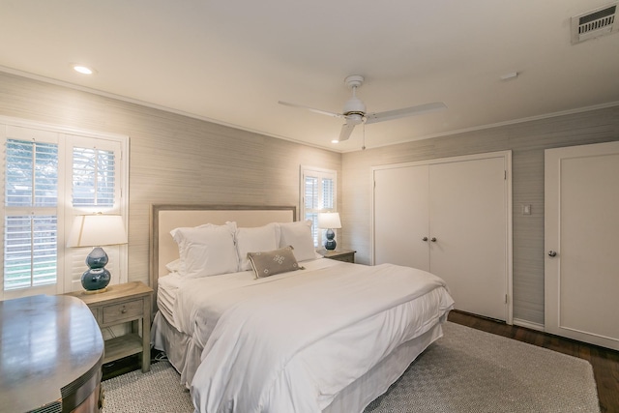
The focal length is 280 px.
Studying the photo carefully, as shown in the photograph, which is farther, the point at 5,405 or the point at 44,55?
the point at 44,55

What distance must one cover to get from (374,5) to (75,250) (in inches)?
119

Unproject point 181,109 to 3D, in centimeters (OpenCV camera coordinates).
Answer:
(-144, -109, 309)

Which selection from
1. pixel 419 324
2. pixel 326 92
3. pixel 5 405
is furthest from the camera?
pixel 326 92

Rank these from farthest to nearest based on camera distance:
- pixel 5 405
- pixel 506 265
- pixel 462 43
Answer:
pixel 506 265 → pixel 462 43 → pixel 5 405

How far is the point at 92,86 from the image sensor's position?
2.51 meters

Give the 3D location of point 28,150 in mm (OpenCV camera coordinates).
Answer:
(-2304, -460, 2260)

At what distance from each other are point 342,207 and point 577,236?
10.7ft

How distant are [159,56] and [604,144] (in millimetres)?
4248

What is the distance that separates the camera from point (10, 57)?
80.0 inches

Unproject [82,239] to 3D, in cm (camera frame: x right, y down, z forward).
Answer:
(-185, 27, 225)

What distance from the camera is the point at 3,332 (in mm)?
1157

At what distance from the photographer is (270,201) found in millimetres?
4062

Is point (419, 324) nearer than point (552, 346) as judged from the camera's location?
Yes

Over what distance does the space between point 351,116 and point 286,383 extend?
1880 millimetres

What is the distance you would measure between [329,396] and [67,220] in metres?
2.58

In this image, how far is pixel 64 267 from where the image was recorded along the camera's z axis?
239cm

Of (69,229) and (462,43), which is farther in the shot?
(69,229)

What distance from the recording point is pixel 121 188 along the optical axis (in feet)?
8.89

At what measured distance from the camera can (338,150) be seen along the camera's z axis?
513 centimetres

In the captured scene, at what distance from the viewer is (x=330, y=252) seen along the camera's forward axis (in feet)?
14.5

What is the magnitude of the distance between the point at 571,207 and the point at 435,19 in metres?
2.81

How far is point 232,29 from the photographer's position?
5.65 feet
